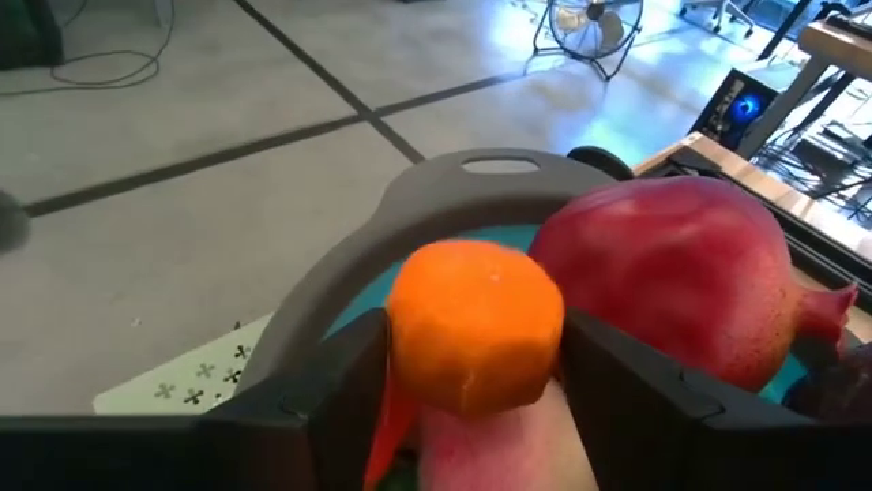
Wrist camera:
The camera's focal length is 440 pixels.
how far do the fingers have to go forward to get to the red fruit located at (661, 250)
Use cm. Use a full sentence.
For the fingertips to be even with the red fruit located at (661, 250), the arm must advance 1.6 cm.
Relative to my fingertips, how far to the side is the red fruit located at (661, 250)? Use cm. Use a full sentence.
In the left-right direction, the red fruit located at (661, 250) is displaced from the claw by 5.0 cm right.
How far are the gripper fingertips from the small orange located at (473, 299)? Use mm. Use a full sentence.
The small orange located at (473, 299) is located 19 mm from the end effector's fingertips.
